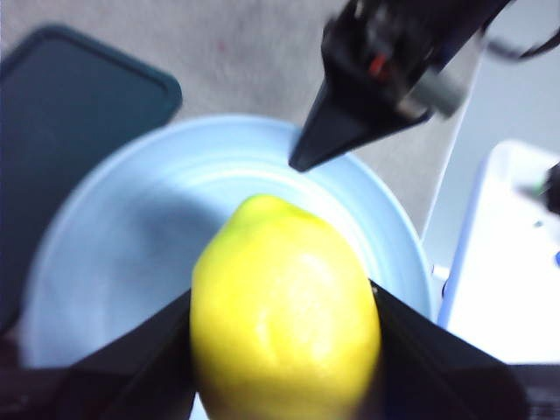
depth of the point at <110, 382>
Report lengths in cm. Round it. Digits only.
7
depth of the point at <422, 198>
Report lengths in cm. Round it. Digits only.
36
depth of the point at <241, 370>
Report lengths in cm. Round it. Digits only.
9
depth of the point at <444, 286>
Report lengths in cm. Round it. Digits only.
33
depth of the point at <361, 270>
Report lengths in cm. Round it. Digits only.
11
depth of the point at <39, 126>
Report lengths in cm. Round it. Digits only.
35
